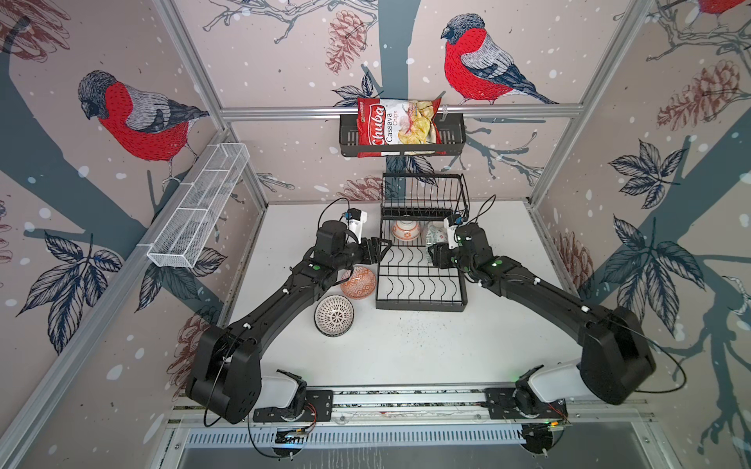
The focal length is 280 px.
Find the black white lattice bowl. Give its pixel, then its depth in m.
(333, 315), 0.866 m
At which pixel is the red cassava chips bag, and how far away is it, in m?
(380, 122), 0.882 m
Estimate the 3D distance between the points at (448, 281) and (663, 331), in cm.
54.2
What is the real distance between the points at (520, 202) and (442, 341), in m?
0.718
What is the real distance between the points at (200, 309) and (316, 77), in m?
0.805
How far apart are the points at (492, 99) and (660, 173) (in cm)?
49.8
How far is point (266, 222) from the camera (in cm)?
118.1
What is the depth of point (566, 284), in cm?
102.0
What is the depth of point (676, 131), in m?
0.644
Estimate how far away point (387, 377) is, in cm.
79.1
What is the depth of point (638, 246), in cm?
75.5
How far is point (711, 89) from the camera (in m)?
0.574
